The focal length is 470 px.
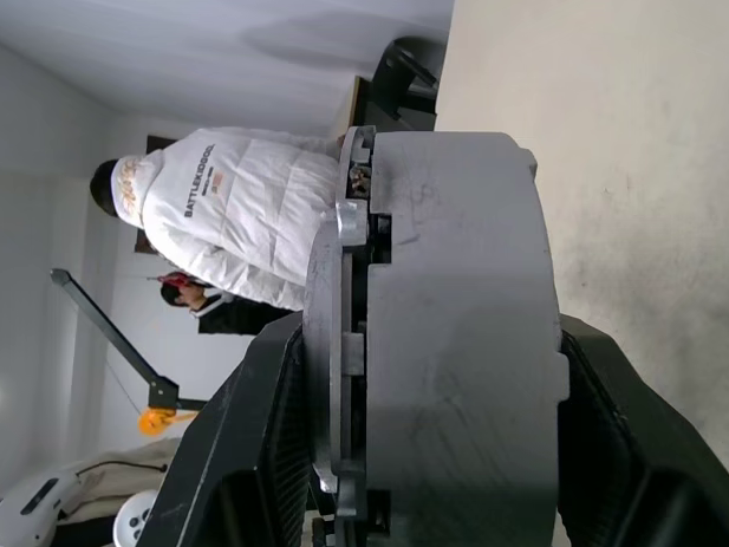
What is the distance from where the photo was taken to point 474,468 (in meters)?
0.063

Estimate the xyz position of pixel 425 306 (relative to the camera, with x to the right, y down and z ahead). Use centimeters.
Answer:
(0.9, 0.5, 6.7)

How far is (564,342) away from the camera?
0.078m

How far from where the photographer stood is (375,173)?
0.265 ft

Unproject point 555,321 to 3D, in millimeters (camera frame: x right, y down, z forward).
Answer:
(27, 7, 66)

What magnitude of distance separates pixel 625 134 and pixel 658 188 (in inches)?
1.72

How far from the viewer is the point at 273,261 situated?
122.7 cm

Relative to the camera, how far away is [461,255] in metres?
0.070

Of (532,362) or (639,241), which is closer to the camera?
(532,362)

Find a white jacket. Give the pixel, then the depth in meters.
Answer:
(246,214), 1.206 meters

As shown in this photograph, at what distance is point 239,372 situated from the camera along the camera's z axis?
70 millimetres

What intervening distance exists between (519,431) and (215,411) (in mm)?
42

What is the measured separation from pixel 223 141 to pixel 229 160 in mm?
76

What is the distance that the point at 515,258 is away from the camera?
0.228 feet

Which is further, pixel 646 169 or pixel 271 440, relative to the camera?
pixel 646 169

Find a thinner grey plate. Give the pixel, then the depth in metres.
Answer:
(329, 342), 0.074 metres

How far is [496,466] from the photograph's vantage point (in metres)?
0.063

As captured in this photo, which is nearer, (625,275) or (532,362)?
(532,362)
